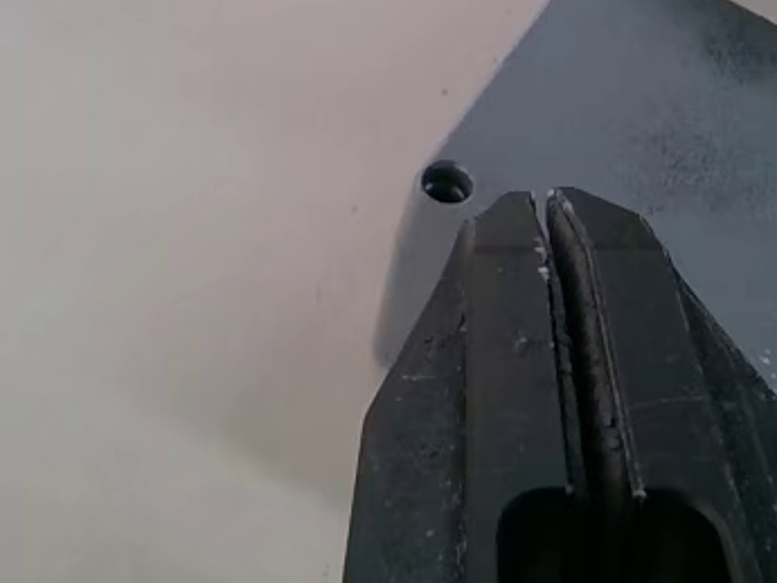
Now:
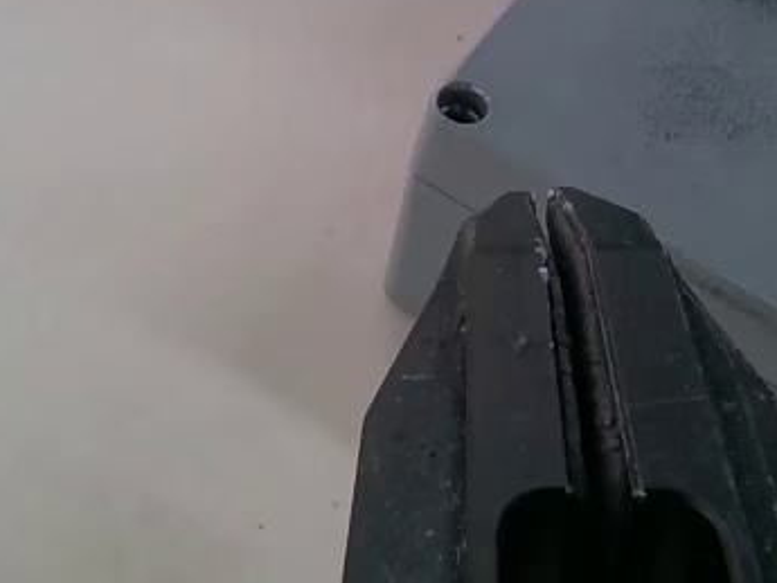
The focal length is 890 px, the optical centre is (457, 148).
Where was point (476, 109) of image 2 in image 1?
[461, 186]
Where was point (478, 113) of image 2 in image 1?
[463, 191]
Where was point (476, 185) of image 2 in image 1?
hidden
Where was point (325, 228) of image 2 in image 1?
[312, 292]
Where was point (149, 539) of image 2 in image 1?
out of view
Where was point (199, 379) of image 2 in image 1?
[187, 450]
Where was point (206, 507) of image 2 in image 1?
[195, 582]
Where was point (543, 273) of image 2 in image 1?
on the gripper
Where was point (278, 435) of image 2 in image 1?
[266, 505]
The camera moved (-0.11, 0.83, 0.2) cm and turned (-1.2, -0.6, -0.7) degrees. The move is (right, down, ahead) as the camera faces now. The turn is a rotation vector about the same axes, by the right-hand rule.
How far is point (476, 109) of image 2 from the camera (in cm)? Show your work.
In image 1: (461, 186)
Lens distortion: small
Without the rotation = (461, 186) rotated by (1.2, 0.6, 0.7) degrees = (470, 167)
Shift in y = 167 - 109 = 58 px
Pixels from centre = 167 - 148 = 19 px
Depth = (focal length * move down - pixels from centre * move ahead) / shift = (890 * 0.83 - 19 * 0.2) / 58 = (738.7 - 3.8) / 58 = 734.9 / 58 = 12.7 cm
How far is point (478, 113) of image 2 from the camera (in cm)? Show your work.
In image 1: (463, 191)
Lens distortion: small
Without the rotation = (463, 191) rotated by (1.2, 0.6, 0.7) degrees = (472, 172)
Shift in y = 172 - 113 = 59 px
Pixels from centre = 172 - 148 = 24 px
Depth = (focal length * move down - pixels from centre * move ahead) / shift = (890 * 0.83 - 24 * 0.2) / 59 = (738.7 - 4.8) / 59 = 733.9 / 59 = 12.4 cm
